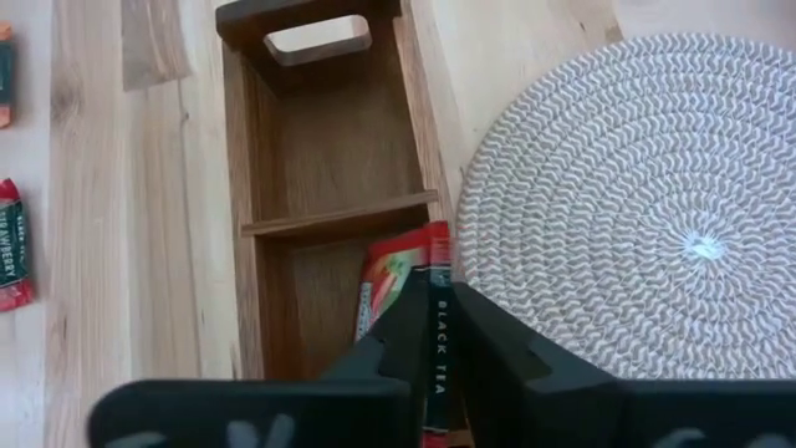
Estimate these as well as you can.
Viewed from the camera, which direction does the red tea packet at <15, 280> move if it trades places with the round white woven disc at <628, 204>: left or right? Right
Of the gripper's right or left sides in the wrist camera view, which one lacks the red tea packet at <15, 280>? Right
